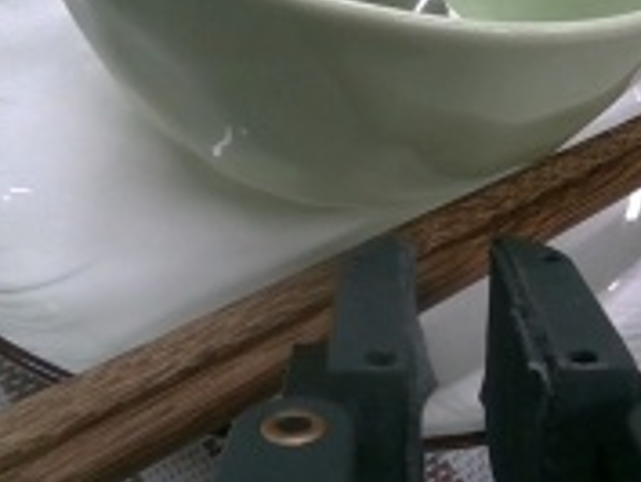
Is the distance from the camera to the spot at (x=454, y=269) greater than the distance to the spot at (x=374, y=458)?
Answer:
Yes
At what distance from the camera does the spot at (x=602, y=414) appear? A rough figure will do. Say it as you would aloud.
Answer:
Three inches
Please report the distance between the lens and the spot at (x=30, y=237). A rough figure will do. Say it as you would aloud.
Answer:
Six inches
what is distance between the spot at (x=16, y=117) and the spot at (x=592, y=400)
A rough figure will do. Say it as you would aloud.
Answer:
Five inches
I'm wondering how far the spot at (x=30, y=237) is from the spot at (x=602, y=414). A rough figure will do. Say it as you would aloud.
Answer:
Four inches
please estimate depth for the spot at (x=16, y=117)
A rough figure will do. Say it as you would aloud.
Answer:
Six inches
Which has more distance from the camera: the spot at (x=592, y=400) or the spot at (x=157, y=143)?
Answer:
The spot at (x=157, y=143)
